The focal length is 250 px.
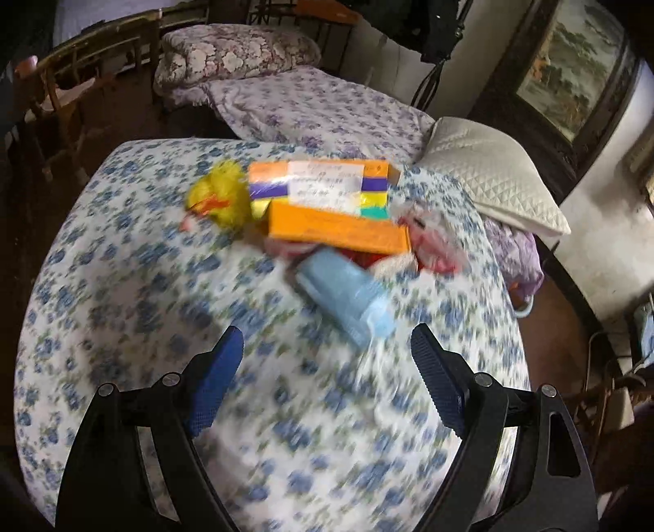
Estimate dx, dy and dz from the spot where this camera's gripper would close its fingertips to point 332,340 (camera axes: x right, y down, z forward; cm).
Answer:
(0.3, 1.7, 3.0)

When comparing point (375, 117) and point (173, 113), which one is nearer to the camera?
point (375, 117)

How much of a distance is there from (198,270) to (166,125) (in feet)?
4.741

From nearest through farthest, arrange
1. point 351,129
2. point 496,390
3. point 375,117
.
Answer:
1. point 496,390
2. point 351,129
3. point 375,117

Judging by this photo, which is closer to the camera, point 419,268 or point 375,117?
point 419,268

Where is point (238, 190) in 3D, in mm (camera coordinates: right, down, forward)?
(-65, -52, 171)

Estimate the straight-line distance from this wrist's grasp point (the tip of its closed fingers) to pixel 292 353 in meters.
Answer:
0.036

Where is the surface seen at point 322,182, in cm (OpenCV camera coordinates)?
(-0.3, -5.4, 16.7)

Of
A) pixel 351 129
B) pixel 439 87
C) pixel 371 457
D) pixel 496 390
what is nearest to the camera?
pixel 496 390

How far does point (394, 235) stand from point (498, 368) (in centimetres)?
15.4

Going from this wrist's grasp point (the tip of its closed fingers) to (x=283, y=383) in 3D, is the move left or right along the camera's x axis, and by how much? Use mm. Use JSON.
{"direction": "left", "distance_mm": 26}

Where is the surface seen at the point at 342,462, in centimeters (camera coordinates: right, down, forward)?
(0.9, 12.0, 11.6)

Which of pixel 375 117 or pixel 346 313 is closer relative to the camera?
pixel 346 313

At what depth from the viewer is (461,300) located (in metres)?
0.202

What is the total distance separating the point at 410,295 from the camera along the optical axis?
0.194 m

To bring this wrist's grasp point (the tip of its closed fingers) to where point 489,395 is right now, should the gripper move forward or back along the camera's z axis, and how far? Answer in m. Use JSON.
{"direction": "back", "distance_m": 0.071}

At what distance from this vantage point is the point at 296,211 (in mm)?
131

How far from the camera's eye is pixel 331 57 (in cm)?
127.2

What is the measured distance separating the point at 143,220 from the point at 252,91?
79.0cm

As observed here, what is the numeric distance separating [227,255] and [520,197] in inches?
21.04

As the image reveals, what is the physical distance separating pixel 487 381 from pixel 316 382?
4.07 inches

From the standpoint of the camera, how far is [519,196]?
1.298ft

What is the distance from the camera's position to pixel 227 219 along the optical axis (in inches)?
7.01

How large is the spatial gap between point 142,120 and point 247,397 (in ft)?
5.702

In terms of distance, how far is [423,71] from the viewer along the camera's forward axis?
0.960m

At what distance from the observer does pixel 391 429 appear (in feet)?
0.435

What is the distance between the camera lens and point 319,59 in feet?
3.570
